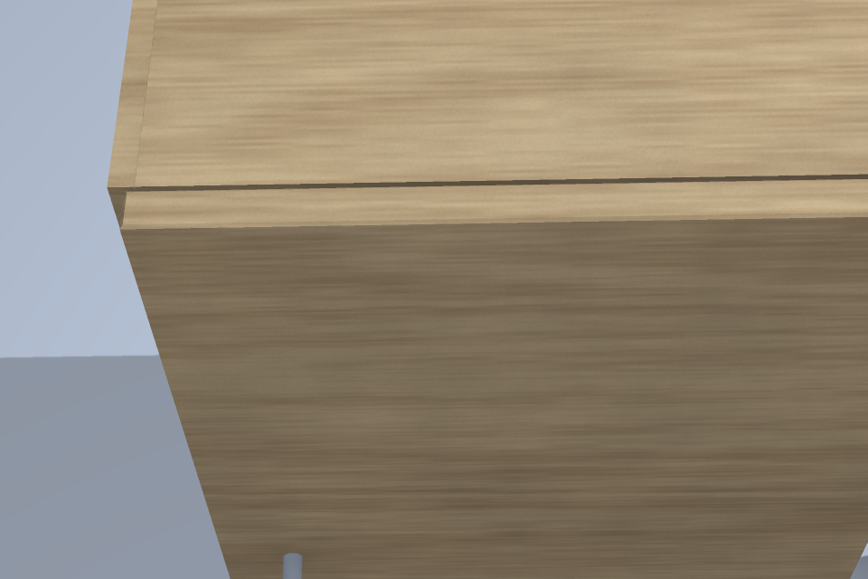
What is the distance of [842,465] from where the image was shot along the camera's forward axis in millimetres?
596

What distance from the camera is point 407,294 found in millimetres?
498

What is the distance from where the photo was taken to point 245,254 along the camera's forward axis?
480mm

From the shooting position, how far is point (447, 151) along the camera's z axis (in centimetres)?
48.1

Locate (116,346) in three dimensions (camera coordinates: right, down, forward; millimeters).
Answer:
(-223, 40, 1116)

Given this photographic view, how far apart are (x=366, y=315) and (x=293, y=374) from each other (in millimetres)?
45

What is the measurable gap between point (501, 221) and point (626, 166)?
0.043 metres

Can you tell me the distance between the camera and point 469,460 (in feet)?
1.938

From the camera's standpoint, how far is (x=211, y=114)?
0.491m

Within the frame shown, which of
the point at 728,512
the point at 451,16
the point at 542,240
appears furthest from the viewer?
the point at 728,512

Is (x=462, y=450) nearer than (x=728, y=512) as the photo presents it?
Yes

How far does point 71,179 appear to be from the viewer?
1.199 m

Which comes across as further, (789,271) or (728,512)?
(728,512)

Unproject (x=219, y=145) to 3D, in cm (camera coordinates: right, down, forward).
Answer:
(-6.5, -4.4, 48.4)

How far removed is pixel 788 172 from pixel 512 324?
0.331ft

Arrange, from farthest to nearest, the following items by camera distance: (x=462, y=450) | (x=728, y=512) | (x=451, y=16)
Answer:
(x=728, y=512), (x=462, y=450), (x=451, y=16)

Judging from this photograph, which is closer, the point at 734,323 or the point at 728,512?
the point at 734,323

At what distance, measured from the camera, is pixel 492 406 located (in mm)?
557

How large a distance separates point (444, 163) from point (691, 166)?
0.074 m

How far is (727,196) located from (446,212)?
83 millimetres

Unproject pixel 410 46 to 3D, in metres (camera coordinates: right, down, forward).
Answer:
(-0.008, -0.077, 0.505)

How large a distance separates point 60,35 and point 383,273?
86.7cm

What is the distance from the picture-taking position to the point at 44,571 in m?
1.022
